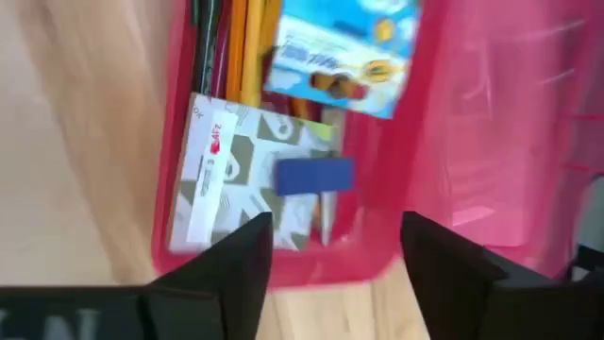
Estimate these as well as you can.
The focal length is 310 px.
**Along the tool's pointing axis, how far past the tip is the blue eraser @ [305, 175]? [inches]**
2.1 inches

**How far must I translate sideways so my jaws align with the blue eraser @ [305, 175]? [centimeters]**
1.1 centimeters left

